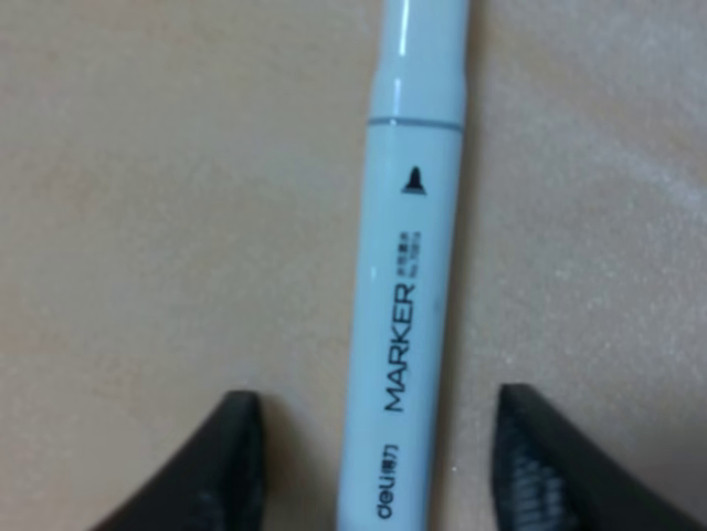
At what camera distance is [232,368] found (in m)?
0.114

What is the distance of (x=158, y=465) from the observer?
0.115m

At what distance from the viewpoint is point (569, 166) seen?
0.368 feet

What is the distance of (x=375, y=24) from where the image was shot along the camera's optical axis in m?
0.109

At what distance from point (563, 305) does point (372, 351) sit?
0.034 metres

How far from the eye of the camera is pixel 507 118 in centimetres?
11.1

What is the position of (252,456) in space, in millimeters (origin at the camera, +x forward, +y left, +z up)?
(105, 16, -30)

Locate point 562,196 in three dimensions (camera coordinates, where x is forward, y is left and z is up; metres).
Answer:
(0.112, -0.034, 0.012)

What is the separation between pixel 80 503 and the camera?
11.5 centimetres

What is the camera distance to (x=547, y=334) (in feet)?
0.375

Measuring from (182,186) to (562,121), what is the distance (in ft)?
0.208

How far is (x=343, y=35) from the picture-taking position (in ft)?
0.359

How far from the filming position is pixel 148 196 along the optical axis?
0.111 metres

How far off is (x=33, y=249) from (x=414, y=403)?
6.7 cm

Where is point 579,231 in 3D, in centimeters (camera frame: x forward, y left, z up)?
(11.3, -3.7, 0.6)

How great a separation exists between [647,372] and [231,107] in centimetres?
8.3

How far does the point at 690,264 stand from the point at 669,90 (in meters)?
0.029
